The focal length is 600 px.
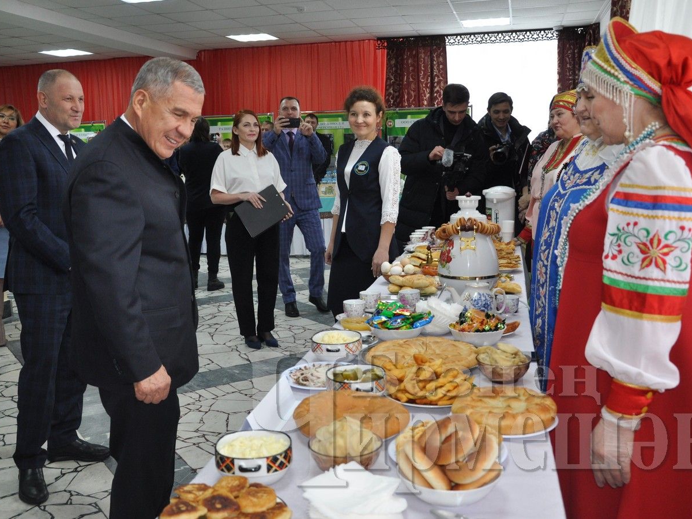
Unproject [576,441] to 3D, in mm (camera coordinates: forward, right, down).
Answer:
(1428, 553, 436)

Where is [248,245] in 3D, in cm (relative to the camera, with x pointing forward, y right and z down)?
(398, -64, -9)

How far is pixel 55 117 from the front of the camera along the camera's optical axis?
2.28 m

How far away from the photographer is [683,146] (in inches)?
46.7

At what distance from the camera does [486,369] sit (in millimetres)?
1380

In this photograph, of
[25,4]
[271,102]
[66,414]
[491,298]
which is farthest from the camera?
[271,102]

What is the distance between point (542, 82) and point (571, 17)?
120 centimetres

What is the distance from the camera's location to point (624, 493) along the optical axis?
1.28m

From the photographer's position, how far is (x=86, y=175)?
4.48 feet

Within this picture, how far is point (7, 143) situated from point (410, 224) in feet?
8.94

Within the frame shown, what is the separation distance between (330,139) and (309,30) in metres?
2.42

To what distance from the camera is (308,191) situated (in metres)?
5.44

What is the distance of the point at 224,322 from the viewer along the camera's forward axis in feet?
16.1

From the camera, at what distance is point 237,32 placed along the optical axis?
30.2 feet

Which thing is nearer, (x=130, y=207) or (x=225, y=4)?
(x=130, y=207)

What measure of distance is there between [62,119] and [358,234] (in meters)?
1.39

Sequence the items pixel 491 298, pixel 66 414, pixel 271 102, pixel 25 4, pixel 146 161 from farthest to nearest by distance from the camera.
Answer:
1. pixel 271 102
2. pixel 25 4
3. pixel 66 414
4. pixel 491 298
5. pixel 146 161

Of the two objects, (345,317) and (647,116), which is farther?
(345,317)

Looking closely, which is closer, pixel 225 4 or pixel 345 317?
pixel 345 317

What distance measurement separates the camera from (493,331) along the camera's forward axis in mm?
1663

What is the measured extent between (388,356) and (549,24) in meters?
8.81

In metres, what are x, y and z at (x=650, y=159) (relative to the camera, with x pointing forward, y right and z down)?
(1.15, 0.59, -0.19)

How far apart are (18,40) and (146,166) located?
9.51m
